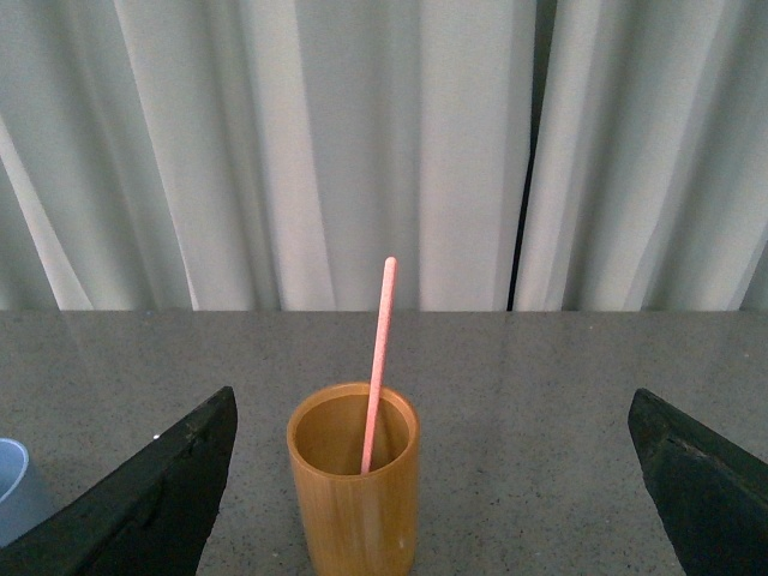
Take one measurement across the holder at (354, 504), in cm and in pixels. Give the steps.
Physical size ~ 7.5 cm
Opposite edges: (294, 479), (417, 479)
Apparent size = 417 - 294 = 123 px
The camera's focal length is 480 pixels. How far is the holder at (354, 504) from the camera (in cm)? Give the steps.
Depth = focal length * physical size / apparent size = 480 * 7.5 / 123 = 29.3 cm
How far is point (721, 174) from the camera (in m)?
0.598
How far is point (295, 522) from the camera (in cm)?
37.8
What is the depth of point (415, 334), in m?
0.627
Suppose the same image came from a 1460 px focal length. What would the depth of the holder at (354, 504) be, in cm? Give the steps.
Depth = focal length * physical size / apparent size = 1460 * 7.5 / 123 = 89.0 cm
